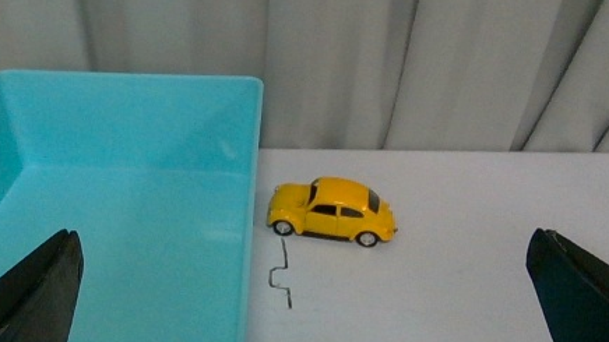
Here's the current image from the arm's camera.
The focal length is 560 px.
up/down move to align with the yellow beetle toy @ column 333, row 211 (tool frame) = 0.222 m down
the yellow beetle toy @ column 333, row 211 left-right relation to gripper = right
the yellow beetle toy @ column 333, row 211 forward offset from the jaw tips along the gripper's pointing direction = 0.275 m
